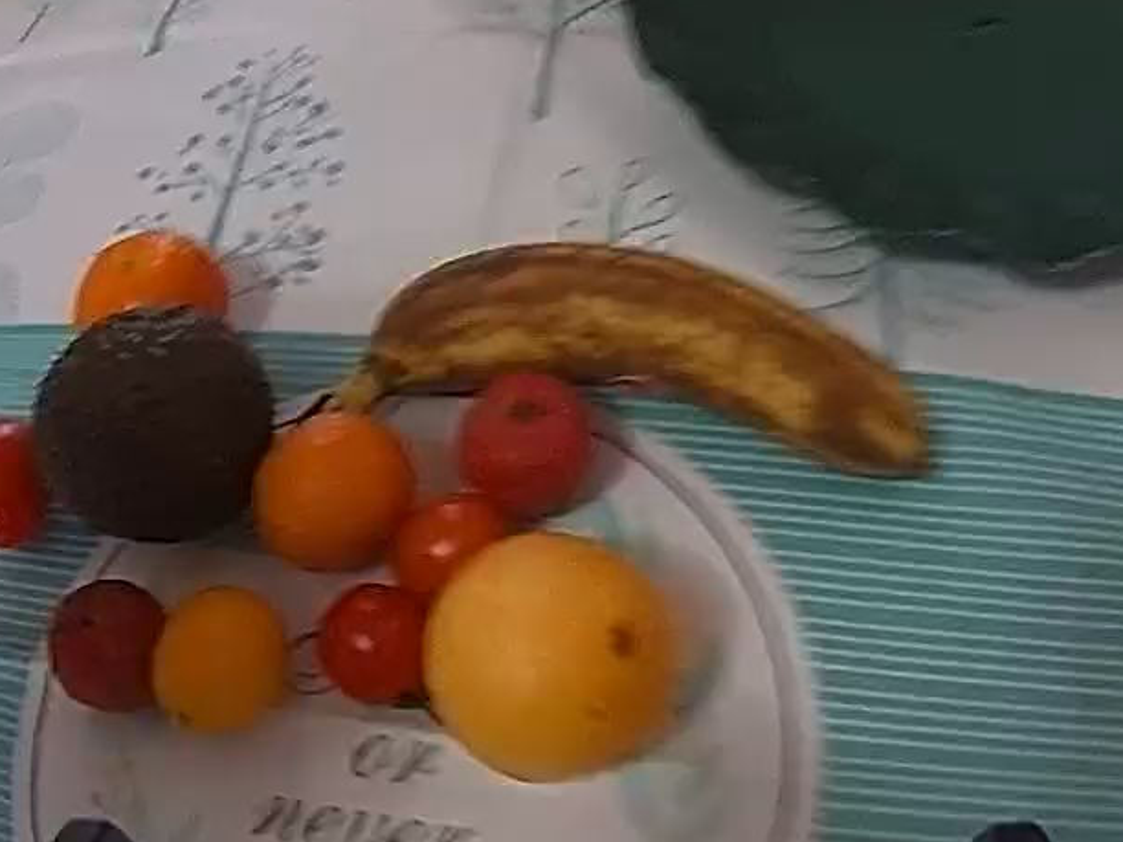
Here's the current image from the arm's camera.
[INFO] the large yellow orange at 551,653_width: 5.3 centimeters
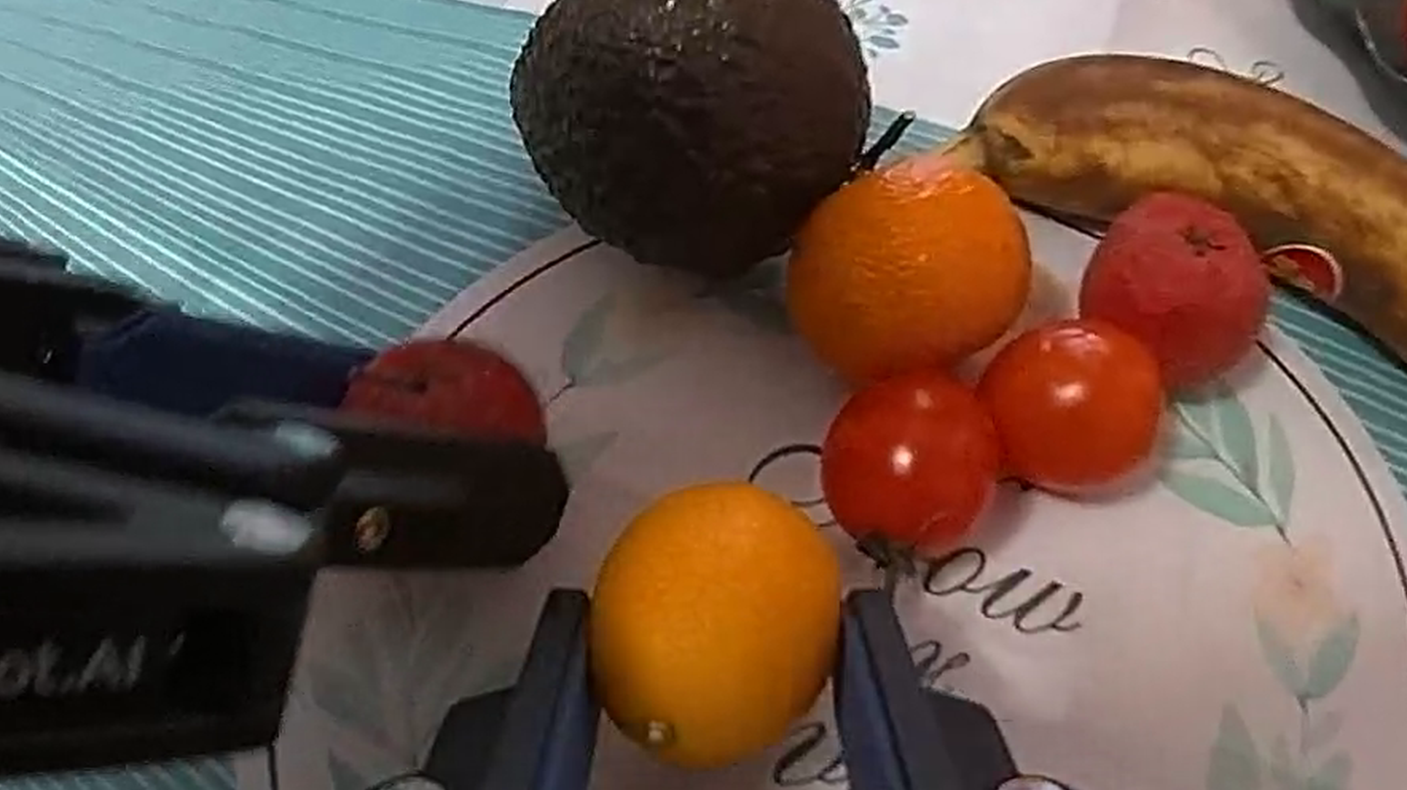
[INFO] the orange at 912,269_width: 4.0 centimeters
